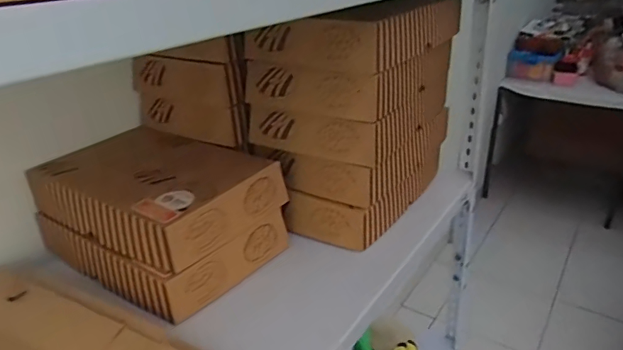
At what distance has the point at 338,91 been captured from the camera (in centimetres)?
56.2

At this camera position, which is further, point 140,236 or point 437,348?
point 437,348

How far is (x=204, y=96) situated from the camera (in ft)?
2.128

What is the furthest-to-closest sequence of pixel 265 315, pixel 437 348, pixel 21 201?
pixel 437 348, pixel 21 201, pixel 265 315

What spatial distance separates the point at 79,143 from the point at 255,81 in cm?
28.6

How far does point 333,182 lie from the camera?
617 mm

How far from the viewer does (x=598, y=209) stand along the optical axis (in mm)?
2464

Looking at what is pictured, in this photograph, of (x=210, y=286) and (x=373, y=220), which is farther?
(x=373, y=220)

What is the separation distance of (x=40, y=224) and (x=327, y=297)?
0.394 metres

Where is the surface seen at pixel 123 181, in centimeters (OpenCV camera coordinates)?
(-22.7, 0.8, 57.3)

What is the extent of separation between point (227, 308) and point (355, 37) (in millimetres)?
355

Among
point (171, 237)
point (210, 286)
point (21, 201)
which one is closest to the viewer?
point (171, 237)

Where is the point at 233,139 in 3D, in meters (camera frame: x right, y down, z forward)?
(-0.108, -0.049, 0.658)

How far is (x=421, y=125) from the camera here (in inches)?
28.48

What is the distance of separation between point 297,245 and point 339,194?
8.8 cm

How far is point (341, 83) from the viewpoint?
55.4cm

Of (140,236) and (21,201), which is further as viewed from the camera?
(21,201)

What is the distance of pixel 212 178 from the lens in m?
0.563

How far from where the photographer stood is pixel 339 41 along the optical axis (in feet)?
1.740

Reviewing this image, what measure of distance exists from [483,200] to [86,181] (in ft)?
8.435

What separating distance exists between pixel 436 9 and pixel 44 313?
0.647 meters

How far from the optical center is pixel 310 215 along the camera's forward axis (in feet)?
2.079

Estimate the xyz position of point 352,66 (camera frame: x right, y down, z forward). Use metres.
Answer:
(0.046, -0.123, 0.536)
